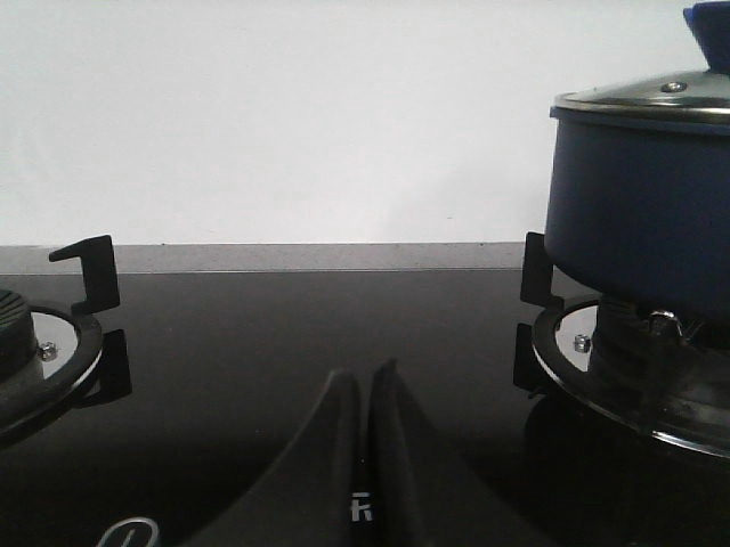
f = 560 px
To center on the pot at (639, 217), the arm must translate right.
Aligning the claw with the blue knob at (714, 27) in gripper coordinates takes 16.8 cm right and 7.7 cm up.
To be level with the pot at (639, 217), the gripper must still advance 14.1 cm.
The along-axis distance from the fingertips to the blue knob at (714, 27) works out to 18.8 cm.
